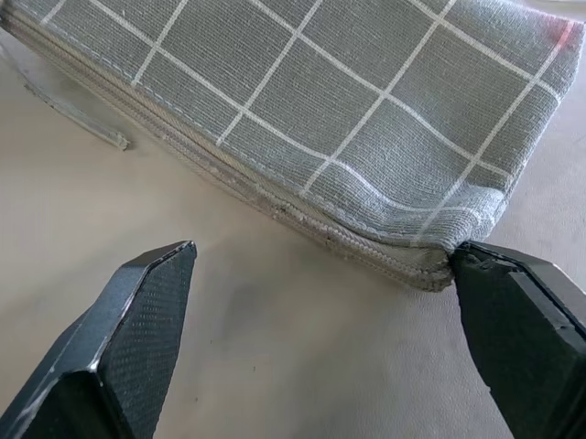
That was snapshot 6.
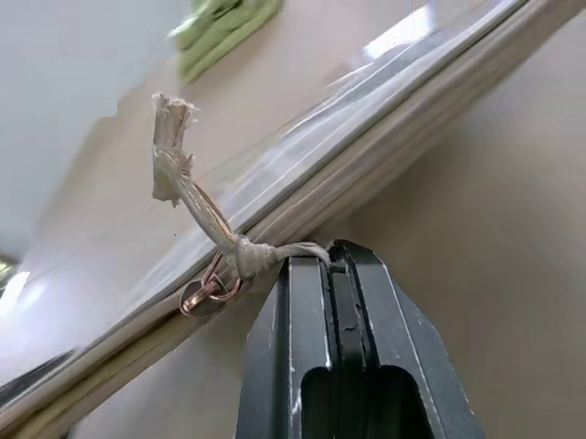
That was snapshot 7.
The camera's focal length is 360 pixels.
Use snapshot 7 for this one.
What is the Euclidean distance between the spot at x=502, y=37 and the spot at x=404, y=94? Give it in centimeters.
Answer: 2.4 cm
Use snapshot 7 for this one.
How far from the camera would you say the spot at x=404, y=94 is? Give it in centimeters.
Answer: 8.7 cm
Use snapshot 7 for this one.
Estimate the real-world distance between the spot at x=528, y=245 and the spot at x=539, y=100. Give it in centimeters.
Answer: 5.8 cm
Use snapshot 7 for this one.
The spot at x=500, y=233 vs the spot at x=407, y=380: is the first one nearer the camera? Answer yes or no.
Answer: No
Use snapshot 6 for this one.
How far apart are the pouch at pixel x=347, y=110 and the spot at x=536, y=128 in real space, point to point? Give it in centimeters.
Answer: 5.7 cm
